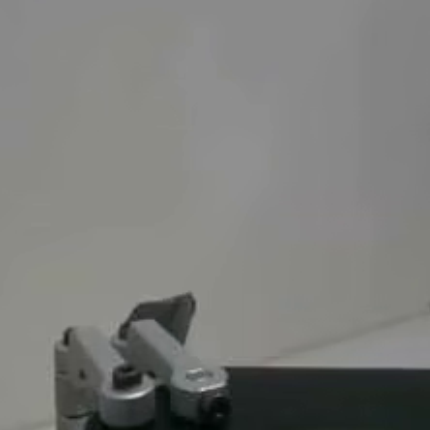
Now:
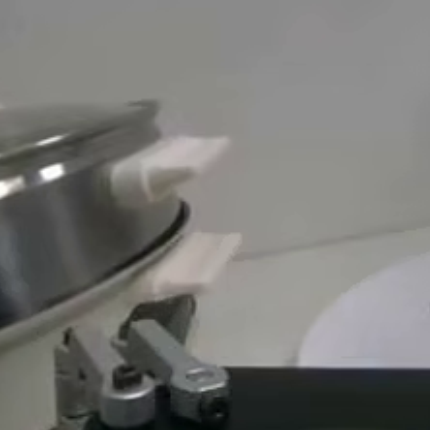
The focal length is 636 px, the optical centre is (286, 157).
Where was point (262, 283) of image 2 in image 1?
out of view
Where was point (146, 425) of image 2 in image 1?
on the gripper
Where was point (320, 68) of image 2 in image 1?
[116, 186]
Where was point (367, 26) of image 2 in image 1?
[170, 135]
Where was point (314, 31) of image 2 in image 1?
[108, 143]
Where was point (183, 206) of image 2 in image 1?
out of view
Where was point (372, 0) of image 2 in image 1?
[176, 107]
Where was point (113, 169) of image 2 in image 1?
out of view
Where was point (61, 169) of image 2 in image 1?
out of view
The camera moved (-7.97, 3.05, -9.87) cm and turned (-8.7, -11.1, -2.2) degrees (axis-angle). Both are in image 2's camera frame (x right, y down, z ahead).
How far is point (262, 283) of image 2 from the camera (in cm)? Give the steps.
In image 1: out of view, so can't triangulate
Depth by eye ≈ 68.0 cm
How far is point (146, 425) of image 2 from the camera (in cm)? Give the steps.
In image 1: it moves with the camera, so can't triangulate
Depth by eye ≈ 14.1 cm
